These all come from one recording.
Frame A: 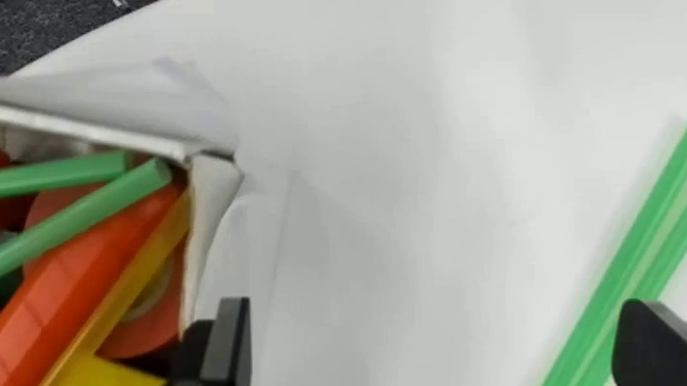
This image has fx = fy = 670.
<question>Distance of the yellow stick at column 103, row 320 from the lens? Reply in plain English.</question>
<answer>The depth of the yellow stick at column 103, row 320 is 18.0 cm.</answer>
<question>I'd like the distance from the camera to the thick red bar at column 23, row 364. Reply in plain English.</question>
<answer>Looking through the camera, the thick red bar at column 23, row 364 is about 17.2 cm away.</answer>
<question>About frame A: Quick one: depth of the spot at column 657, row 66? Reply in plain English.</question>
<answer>The picture puts the spot at column 657, row 66 at a depth of 24.6 cm.</answer>
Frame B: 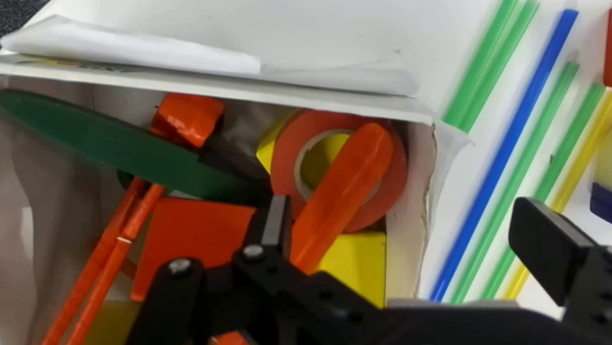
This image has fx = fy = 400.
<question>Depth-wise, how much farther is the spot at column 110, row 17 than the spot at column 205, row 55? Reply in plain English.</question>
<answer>Subtracting the depth of the spot at column 205, row 55 from that of the spot at column 110, row 17 gives 7.5 cm.</answer>
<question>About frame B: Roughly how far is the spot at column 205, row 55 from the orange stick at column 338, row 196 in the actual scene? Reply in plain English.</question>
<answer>The distance separating the spot at column 205, row 55 and the orange stick at column 338, row 196 is roughly 7.6 cm.</answer>
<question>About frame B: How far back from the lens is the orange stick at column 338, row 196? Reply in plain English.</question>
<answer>The orange stick at column 338, row 196 sits 16.7 cm from the camera.</answer>
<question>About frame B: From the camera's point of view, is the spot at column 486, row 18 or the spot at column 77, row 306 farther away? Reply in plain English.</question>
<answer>In terms of distance to the camera, between the spot at column 77, row 306 and the spot at column 486, row 18 the larger belongs to the spot at column 486, row 18.</answer>
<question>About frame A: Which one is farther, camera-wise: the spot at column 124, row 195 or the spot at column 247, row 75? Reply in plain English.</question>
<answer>Between the spot at column 124, row 195 and the spot at column 247, row 75, the more distant from the lens is the spot at column 247, row 75.</answer>
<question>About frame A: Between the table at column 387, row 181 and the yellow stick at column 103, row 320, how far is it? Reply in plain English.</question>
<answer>distance from the yellow stick at column 103, row 320 to the table at column 387, row 181 is roughly 12.4 cm</answer>
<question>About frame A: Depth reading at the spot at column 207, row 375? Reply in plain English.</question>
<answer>The distance from the camera to the spot at column 207, row 375 is 11.7 cm.</answer>
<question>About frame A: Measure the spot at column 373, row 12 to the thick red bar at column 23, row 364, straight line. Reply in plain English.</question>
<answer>Taking depth into account, the spot at column 373, row 12 and the thick red bar at column 23, row 364 are 17.8 cm apart.</answer>
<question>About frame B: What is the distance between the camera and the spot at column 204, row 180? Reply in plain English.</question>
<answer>The spot at column 204, row 180 lies at roughly 19.8 cm from the camera.</answer>
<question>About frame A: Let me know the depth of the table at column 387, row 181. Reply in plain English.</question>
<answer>The distance between the lens and the table at column 387, row 181 is 26.3 cm.</answer>
